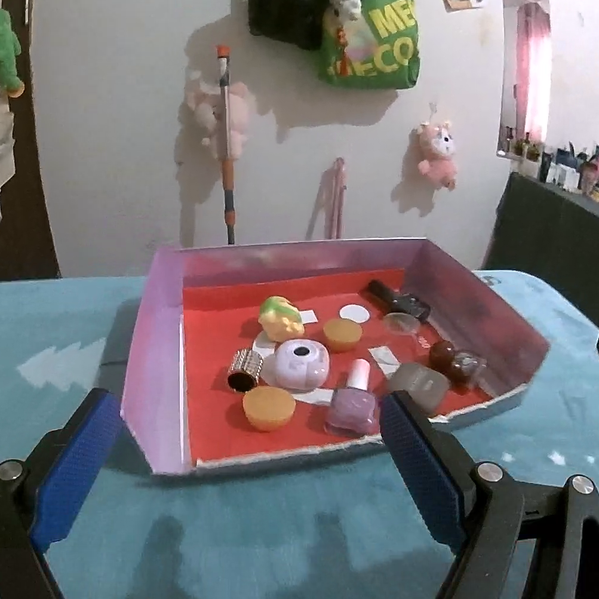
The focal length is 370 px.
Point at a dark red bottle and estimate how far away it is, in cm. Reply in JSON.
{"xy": [445, 359], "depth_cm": 28.6}
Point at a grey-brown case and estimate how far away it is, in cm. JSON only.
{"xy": [420, 384], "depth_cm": 26.4}
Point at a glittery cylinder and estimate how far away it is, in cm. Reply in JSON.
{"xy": [243, 369], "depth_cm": 27.7}
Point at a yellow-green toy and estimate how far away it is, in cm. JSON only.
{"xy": [280, 318], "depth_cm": 32.8}
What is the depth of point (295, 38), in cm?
89.0
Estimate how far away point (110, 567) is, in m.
0.16
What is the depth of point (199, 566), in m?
0.17
